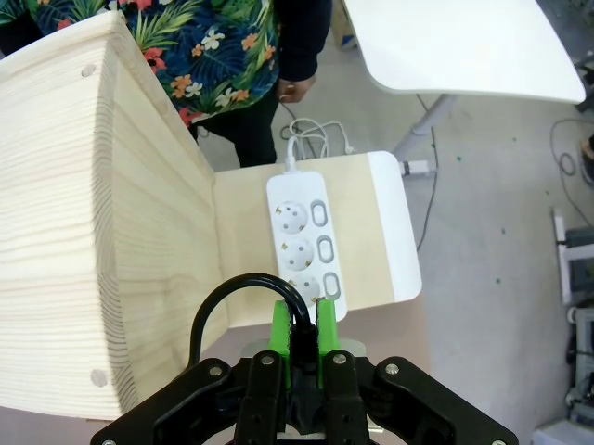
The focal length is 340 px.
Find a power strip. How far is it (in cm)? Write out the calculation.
Pixel: (301, 232)
Opposite edges: (292, 171), (315, 301)
Span in pixels = sqrt((315 - 292)^2 + (301 - 171)^2) = 132 px
Real span: about 15.1 cm
Depth = focal length * real span / span in pixels = 340 * 15.1 / 132 = 38.9 cm
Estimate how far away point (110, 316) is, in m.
0.123
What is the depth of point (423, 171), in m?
1.404
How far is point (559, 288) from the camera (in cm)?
138.4
